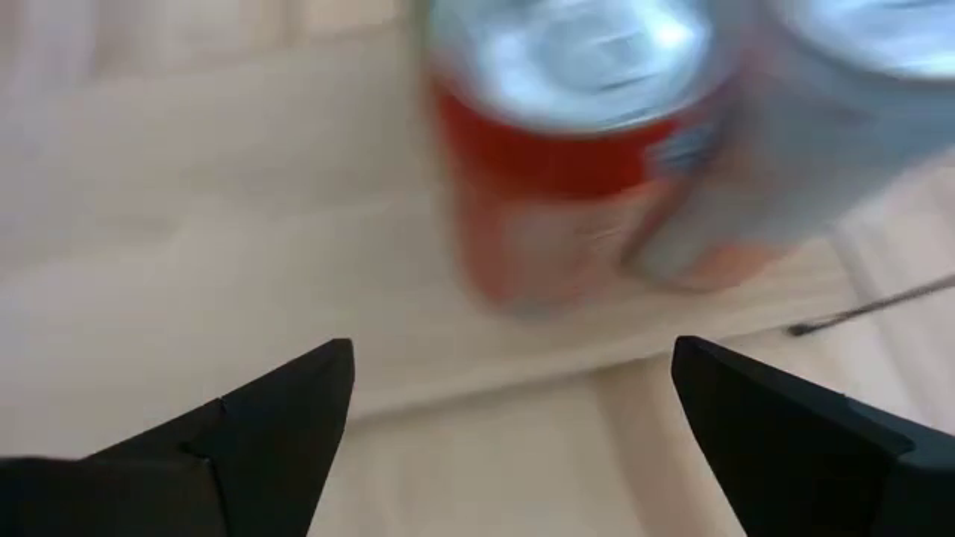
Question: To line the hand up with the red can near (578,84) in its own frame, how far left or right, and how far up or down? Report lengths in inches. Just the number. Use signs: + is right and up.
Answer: [0.4, 2.2]

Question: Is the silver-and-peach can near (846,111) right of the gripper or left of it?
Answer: right

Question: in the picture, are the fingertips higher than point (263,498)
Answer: yes

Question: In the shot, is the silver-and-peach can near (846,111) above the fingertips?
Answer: yes

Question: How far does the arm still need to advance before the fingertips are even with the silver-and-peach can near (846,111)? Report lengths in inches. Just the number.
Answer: 0.4

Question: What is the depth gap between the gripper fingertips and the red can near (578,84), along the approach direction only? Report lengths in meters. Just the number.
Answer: 0.007

